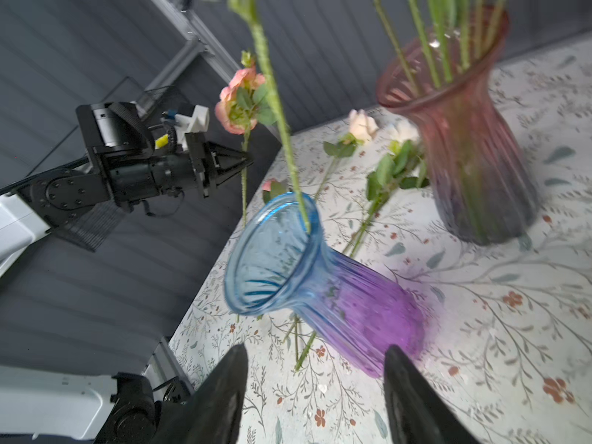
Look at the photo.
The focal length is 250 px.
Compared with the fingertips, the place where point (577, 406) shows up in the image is lower.
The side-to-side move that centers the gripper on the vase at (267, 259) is 42 millimeters to the left.
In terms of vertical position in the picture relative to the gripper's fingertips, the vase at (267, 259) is further up.
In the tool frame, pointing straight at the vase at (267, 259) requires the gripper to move down.
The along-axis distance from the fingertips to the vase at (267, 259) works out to 130 millimeters.
